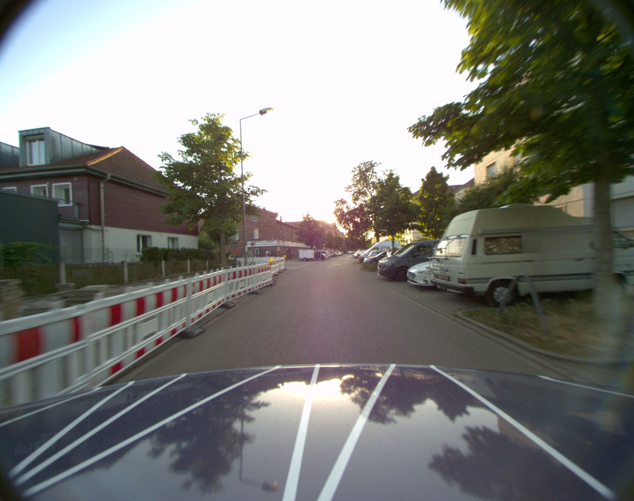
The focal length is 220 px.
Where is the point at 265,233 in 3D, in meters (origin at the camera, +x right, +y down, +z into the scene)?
(-10.11, -3.73, 42.64)

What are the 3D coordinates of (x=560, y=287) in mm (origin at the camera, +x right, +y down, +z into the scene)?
(5656, 807, 5208)

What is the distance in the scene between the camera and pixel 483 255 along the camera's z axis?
17.5 feet

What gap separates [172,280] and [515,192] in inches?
654

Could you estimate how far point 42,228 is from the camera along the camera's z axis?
10.0 m

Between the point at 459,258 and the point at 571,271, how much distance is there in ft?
7.45

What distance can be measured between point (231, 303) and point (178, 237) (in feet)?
45.5

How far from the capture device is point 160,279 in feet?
44.1

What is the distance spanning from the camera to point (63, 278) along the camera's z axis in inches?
332

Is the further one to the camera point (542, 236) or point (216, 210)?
point (216, 210)

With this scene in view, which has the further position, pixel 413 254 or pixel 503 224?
pixel 413 254

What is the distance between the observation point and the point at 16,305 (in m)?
4.25

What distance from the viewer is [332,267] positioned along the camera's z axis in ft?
71.4

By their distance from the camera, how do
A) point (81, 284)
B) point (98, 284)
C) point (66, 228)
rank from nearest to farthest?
point (81, 284) → point (98, 284) → point (66, 228)

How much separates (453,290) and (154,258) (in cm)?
1510

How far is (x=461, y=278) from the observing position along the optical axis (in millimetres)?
5476

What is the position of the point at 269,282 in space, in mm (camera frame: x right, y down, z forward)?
(-2318, 1393, 10527)

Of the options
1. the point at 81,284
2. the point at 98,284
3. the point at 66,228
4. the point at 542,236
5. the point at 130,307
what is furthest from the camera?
the point at 66,228

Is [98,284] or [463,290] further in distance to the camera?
[98,284]

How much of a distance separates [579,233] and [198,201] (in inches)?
490

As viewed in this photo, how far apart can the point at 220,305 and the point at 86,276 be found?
24.5ft

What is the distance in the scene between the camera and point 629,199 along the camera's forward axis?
1213cm

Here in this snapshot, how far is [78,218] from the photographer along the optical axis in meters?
11.5
